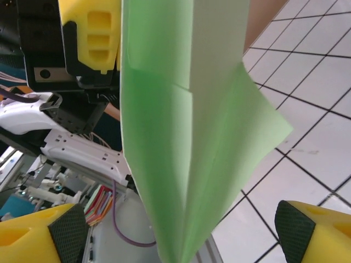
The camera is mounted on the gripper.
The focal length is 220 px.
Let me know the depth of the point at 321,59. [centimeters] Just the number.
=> 42.4
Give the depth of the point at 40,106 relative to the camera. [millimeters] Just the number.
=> 289
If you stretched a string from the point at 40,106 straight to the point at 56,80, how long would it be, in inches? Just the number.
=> 6.7
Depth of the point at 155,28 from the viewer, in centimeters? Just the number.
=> 7.7
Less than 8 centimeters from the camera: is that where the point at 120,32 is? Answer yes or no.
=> No
